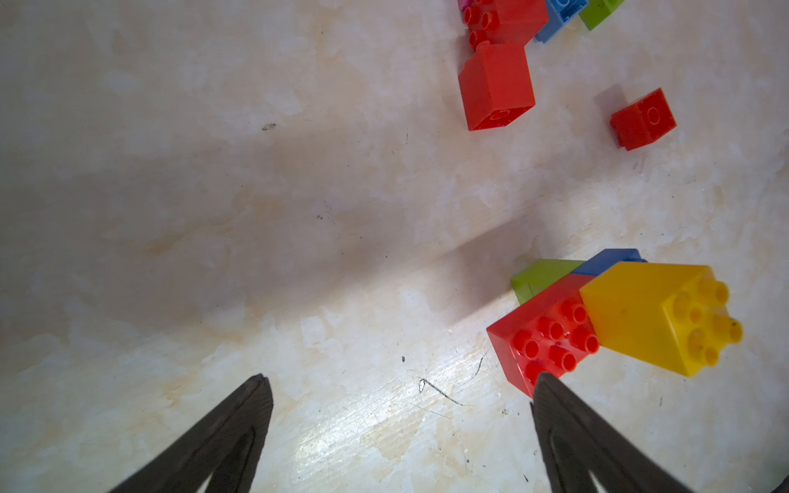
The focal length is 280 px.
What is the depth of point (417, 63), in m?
0.192
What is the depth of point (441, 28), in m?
0.198
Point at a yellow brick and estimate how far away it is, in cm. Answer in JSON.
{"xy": [656, 307], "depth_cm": 11.1}
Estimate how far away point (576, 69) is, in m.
0.227
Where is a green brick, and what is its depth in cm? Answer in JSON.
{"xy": [546, 271], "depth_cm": 18.6}
